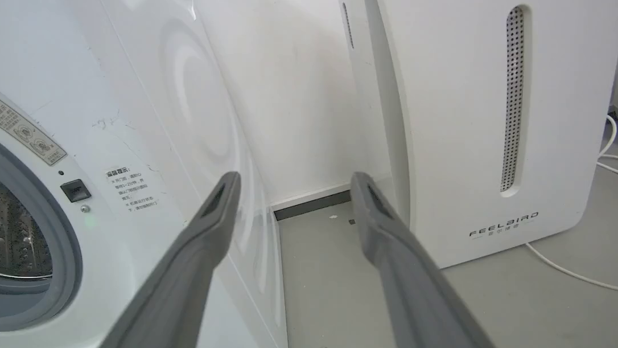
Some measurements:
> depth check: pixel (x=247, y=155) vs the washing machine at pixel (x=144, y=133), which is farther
pixel (x=247, y=155)
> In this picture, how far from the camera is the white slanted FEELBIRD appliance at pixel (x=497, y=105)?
roughly 43.3 cm
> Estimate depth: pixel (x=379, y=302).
roughly 61.5 cm
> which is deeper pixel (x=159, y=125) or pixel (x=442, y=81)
pixel (x=442, y=81)
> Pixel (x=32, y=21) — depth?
roughly 18.3 cm
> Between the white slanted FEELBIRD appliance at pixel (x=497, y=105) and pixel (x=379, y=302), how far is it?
roughly 44.2 cm
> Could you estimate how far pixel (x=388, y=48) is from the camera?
roughly 41.1 cm
